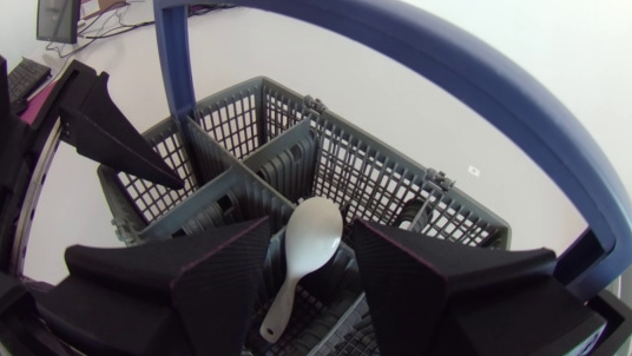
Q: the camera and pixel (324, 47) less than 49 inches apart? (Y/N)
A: Y
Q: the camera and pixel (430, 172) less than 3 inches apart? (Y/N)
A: N
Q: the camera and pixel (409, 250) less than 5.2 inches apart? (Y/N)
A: Y
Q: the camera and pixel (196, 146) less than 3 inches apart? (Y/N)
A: N
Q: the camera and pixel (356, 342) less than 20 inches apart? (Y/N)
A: Y
